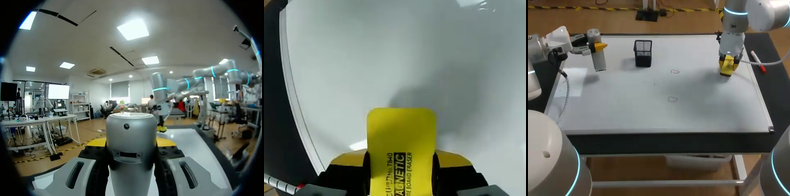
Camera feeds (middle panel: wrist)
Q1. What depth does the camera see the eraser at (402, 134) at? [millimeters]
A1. 99

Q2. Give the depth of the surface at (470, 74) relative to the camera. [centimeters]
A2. 15.1

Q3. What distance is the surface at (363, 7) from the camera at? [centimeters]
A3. 16.9

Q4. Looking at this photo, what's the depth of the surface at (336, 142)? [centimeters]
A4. 16.7

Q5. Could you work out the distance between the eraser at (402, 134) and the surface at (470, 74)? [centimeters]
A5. 10.5

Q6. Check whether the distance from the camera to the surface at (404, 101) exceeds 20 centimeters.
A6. Nope

